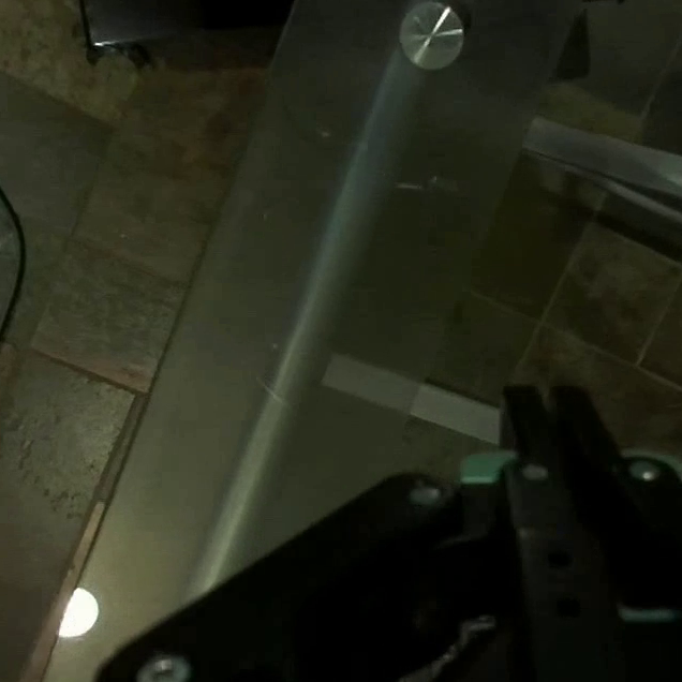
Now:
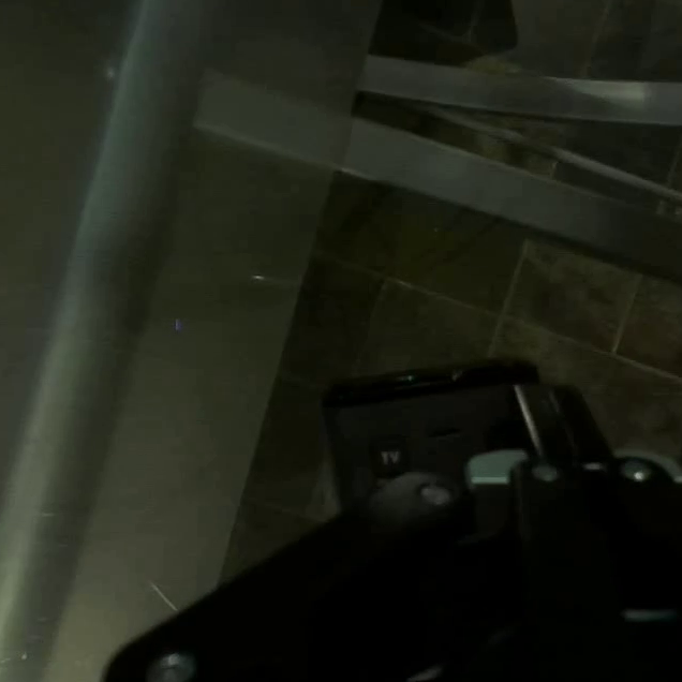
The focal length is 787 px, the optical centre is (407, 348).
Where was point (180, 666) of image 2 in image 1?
on the gripper
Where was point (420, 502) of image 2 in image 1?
on the gripper
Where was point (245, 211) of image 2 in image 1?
[352, 438]
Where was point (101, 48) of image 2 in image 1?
[277, 343]
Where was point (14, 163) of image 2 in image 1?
[221, 410]
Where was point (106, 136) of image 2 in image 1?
[274, 393]
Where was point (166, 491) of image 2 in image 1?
hidden
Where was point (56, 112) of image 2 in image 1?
[247, 380]
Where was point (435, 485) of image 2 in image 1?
on the gripper
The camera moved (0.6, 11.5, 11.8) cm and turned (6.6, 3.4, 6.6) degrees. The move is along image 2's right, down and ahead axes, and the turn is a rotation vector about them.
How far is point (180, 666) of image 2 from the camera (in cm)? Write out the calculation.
Match in image 1: it moves with the camera, so can't triangulate
Depth ≈ 8.6 cm
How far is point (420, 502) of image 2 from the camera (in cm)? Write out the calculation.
Match in image 1: it moves with the camera, so can't triangulate
Depth ≈ 11.7 cm
